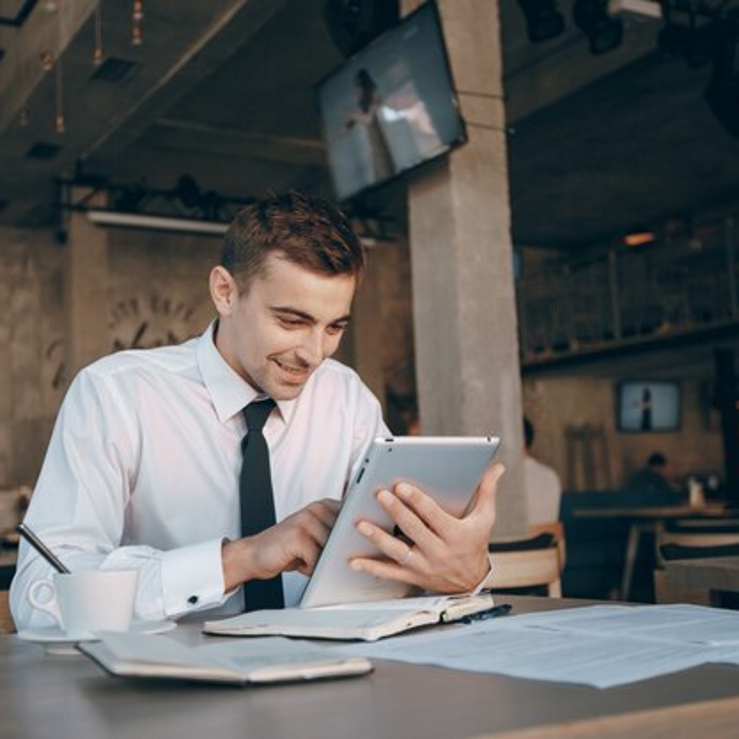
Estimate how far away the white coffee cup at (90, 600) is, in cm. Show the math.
Opposite edges: (55, 602), (135, 602)
True span across the view ≈ 9.1 cm
Apparent span = 135 - 55 = 80 px
Focal length ≈ 1020 px
Distance = focal length · true span / apparent span = 1020 · 9.1 / 80 = 116.0 cm
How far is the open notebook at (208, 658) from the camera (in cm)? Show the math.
Opposite edges: (79, 651), (373, 666)
True span across the view ≈ 26.5 cm
Apparent span = √((373 - 79)² + (666 - 651)²) = 294 px
Distance = focal length · true span / apparent span = 1020 · 26.5 / 294 = 91.9 cm
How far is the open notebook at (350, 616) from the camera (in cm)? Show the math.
Opposite edges: (203, 632), (495, 606)
True span across the view ≈ 36.0 cm
Apparent span = √((495 - 203)² + (632 - 606)²) = 293 px
Distance = focal length · true span / apparent span = 1020 · 36.0 / 293 = 125.3 cm
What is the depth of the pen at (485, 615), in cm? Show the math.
Opposite edges: (459, 621), (512, 608)
True span across the view ≈ 7.1 cm
Apparent span = √((512 - 459)² + (621 - 608)²) = 55 px
Distance = focal length · true span / apparent span = 1020 · 7.1 / 55 = 131.7 cm
